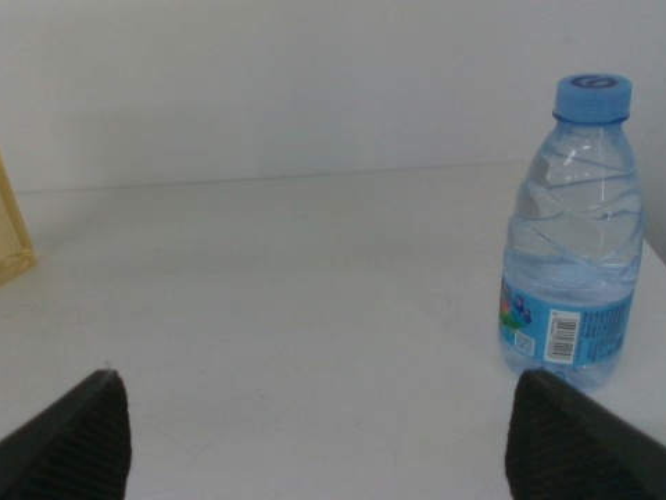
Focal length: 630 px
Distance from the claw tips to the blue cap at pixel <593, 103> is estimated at 222 millimetres.
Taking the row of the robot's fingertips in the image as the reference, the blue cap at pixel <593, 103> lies above it.
